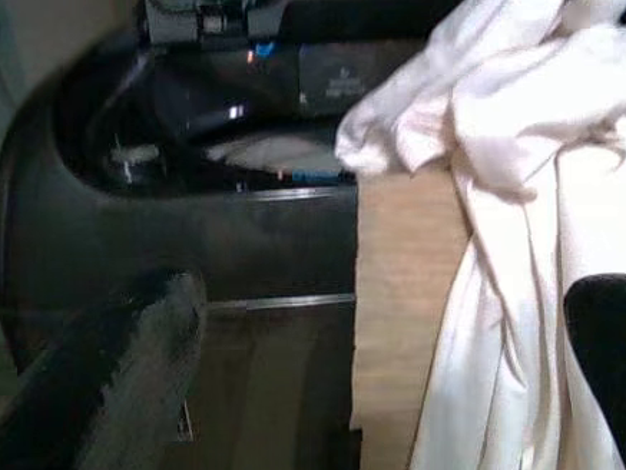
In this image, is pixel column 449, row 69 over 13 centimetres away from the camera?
Yes.
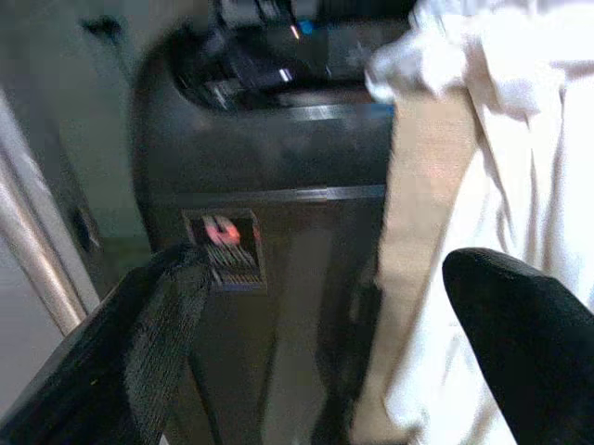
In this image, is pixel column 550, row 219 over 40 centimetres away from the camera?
No.
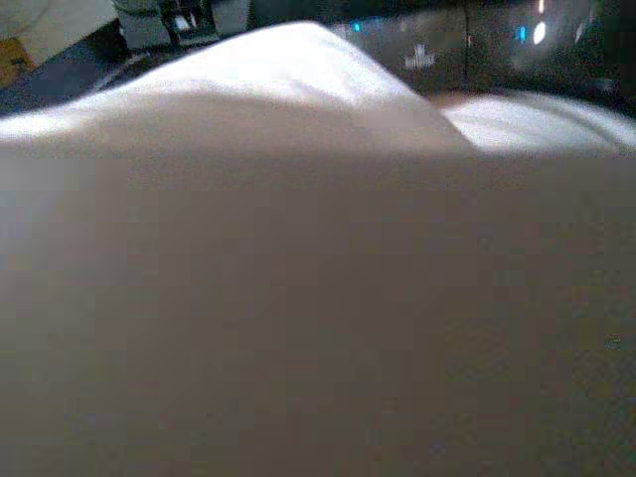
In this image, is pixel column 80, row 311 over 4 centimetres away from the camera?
Yes.
